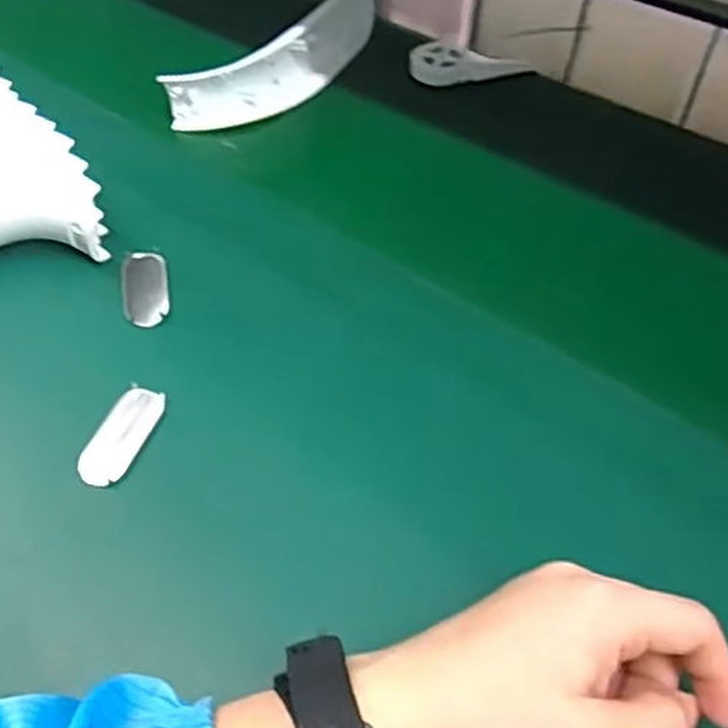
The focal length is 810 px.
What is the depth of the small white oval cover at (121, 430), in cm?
41.0
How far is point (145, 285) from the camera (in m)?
0.478
